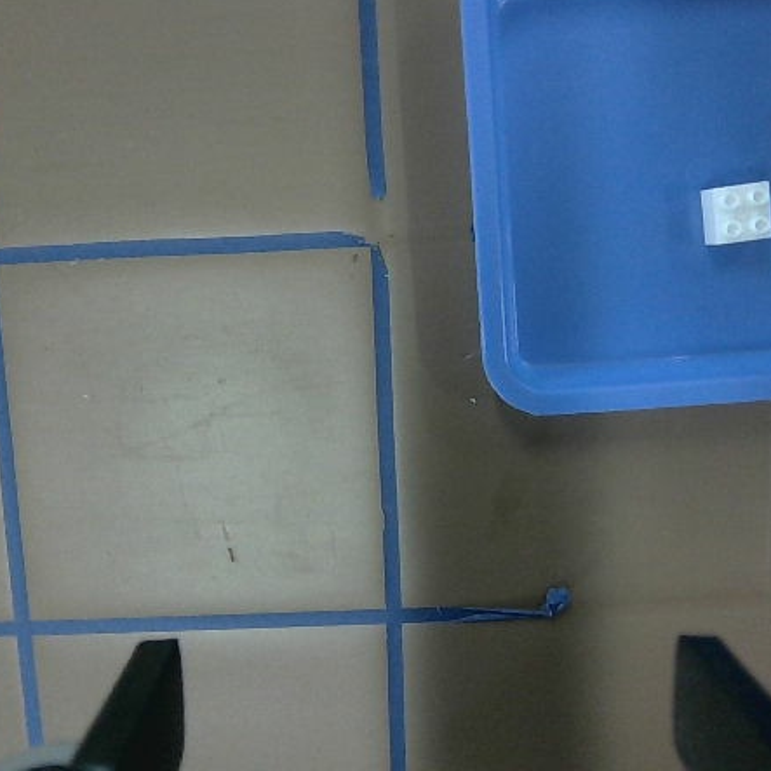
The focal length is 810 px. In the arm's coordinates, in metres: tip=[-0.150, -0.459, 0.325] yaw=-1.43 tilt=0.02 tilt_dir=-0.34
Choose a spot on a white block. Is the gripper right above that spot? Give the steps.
White block: at (735, 209)
Where the gripper would land: (389, 397)
Offset right in the image ≈ 0.199 m
Offset up in the image ≈ 0.107 m
Image right, in the arm's axes = (cos(yaw), sin(yaw)) = (cos(-1.43), sin(-1.43)) = (0.140, -0.990)
Image up, in the arm's axes = (-sin(yaw), cos(yaw)) = (0.990, 0.140)
Move = offset right · image right + offset up · image up = 0.199 · (0.140, -0.990) + 0.107 · (0.990, 0.140) = (0.134, -0.182) m
New position = tip + move = (-0.150, -0.459) + (0.134, -0.182) = (-0.016, -0.641) m
Length of the move = √(0.134² + (-0.182)²) = 0.226 m
Lined up (within 0.02 m)? 0.226 ≥ 0.02, so no
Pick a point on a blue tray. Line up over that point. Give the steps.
Blue tray: at (650, 70)
Where the gripper would land: (389, 397)
Offset right in the image ≈ 0.156 m
Offset up in the image ≈ 0.190 m
Image right, in the arm's axes = (cos(yaw), sin(yaw)) = (cos(-1.43), sin(-1.43)) = (0.140, -0.990)
Image up, in the arm's axes = (-sin(yaw), cos(yaw)) = (0.990, 0.140)
Move = offset right · image right + offset up · image up = 0.156 · (0.140, -0.990) + 0.190 · (0.990, 0.140) = (0.210, -0.128) m
New position = tip + move = (-0.150, -0.459) + (0.210, -0.128) = (0.060, -0.587) m
Length of the move = √(0.210² + (-0.128)²) = 0.246 m
Lined up before moving (within 0.02 m)? 0.246 ≥ 0.02, so no
